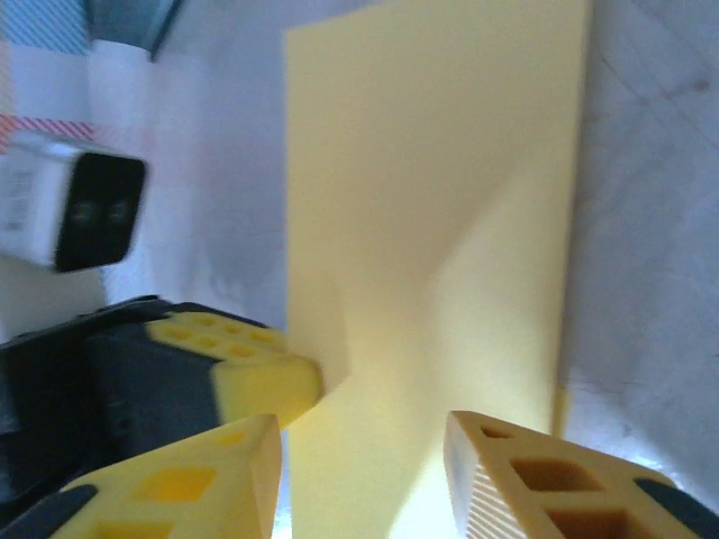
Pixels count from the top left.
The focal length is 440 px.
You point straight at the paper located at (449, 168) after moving 2.5 centimeters right and 4.4 centimeters up.
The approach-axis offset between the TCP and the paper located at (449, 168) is 5.6 centimeters.
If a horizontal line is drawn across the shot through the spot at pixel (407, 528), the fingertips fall above it.
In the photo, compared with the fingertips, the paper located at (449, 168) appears higher.
